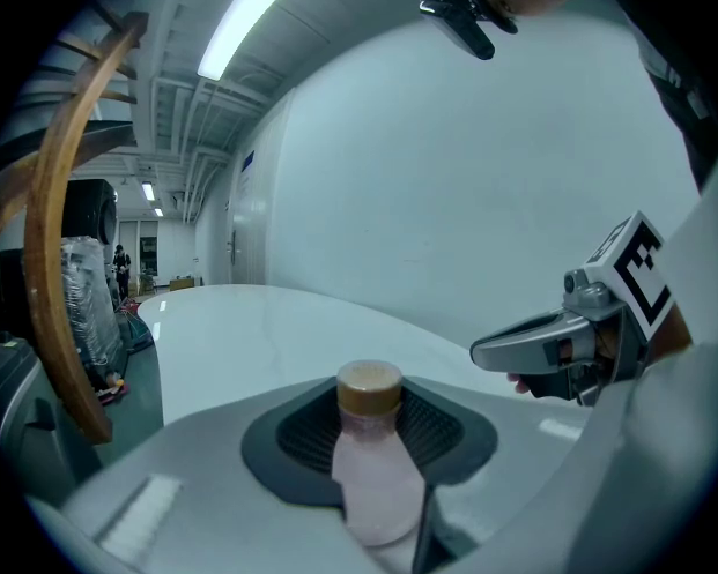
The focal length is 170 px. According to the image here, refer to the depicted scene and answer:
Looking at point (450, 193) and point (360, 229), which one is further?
point (360, 229)

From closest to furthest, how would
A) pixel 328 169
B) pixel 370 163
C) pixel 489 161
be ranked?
pixel 489 161 → pixel 370 163 → pixel 328 169

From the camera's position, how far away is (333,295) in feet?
2.090

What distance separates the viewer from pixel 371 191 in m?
0.505

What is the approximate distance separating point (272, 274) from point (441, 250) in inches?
33.62

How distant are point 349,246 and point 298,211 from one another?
0.350m

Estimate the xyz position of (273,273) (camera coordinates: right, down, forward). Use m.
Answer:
(-0.470, -0.078, 0.902)

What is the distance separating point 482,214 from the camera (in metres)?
0.335

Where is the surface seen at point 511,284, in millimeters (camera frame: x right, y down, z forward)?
(338, -7, 311)

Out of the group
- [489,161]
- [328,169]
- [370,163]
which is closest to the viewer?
[489,161]

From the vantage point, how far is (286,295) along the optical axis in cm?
64.6

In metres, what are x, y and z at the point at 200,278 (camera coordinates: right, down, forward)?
(-3.454, -0.198, 3.052)

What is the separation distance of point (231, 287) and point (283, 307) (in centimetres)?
44.3

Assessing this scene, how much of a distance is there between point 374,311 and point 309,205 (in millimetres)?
521

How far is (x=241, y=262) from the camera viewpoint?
128.7 cm

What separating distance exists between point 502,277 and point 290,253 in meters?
0.804

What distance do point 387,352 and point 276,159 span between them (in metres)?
1.153

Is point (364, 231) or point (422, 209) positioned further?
point (364, 231)

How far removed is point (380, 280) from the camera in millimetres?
514

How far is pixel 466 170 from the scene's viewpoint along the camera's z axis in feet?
1.116

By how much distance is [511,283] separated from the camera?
0.310 meters

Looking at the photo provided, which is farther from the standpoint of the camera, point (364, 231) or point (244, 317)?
point (364, 231)

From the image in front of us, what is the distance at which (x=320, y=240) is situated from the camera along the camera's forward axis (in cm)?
65.7
